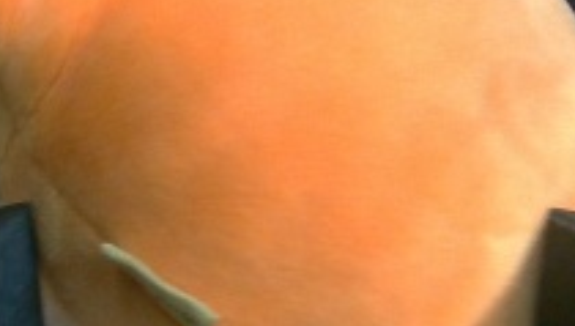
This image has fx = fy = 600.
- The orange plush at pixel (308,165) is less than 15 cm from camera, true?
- yes
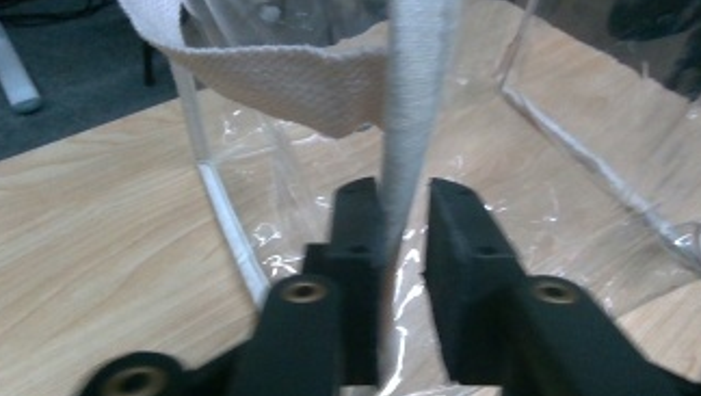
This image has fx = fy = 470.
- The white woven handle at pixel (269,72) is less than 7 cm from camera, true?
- no
